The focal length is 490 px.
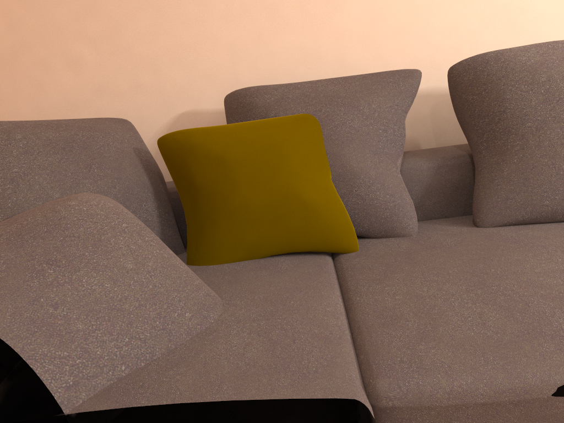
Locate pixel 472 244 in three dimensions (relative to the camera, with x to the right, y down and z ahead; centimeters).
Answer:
(56, 10, 143)

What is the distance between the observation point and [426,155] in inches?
72.5

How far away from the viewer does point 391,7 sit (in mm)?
2053

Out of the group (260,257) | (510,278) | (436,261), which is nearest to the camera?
(510,278)

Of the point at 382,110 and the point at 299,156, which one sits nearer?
the point at 299,156

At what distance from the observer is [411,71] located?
1.81m

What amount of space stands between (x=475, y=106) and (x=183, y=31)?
1.23m

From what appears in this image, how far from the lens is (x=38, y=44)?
2.11 m

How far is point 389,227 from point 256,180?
47cm

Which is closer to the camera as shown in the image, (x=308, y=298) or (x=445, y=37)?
(x=308, y=298)

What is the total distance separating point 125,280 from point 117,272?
0.03 m

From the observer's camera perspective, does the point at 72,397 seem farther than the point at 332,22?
No

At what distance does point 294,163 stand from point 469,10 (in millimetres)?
1133

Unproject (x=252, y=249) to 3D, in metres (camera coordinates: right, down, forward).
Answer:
(-0.09, 0.12, 1.52)

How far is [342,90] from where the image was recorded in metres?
1.77

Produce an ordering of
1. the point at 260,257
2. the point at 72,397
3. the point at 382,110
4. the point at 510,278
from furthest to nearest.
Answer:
1. the point at 382,110
2. the point at 260,257
3. the point at 510,278
4. the point at 72,397

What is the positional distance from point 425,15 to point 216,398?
181cm

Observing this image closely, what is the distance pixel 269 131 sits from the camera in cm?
162

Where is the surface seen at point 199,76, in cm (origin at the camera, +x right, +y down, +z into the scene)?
(-36, -59, 214)

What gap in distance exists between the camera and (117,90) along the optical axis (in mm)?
2160

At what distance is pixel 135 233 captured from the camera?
46.3 inches

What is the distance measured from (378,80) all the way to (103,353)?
4.36ft

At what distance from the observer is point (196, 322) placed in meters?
1.11
